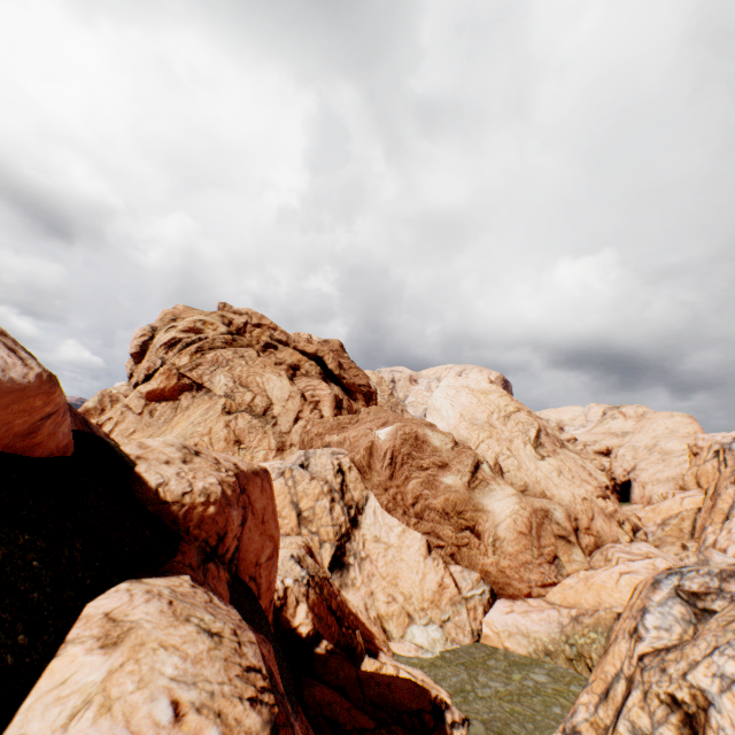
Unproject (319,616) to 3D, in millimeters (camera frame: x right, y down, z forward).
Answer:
(-2093, 10920, 16141)

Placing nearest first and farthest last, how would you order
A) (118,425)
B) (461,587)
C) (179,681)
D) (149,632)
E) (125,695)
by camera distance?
(125,695) → (179,681) → (149,632) → (461,587) → (118,425)

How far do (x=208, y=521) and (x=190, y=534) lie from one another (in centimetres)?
36

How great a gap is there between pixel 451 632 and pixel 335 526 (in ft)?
31.5

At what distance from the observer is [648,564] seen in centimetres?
2312

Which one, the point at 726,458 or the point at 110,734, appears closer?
the point at 110,734

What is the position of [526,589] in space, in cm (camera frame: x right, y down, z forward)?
(1114, 1556, 2573)

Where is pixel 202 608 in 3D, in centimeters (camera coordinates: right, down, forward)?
(-188, 274, 418)

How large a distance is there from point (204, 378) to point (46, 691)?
38.9 metres

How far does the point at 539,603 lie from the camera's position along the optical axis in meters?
25.2

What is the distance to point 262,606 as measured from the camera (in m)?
9.16

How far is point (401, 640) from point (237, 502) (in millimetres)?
18673

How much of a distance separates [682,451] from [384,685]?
61945mm

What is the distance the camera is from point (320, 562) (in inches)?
980

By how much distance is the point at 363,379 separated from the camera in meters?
56.7

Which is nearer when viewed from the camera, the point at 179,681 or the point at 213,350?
the point at 179,681

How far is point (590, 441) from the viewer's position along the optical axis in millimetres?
76500

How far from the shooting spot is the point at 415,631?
72.1 feet

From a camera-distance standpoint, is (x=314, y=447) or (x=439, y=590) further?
(x=314, y=447)

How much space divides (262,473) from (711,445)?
60.8 m

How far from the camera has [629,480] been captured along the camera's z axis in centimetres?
6109

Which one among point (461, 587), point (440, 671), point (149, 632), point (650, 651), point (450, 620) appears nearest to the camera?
point (149, 632)

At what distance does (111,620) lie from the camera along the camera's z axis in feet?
11.5
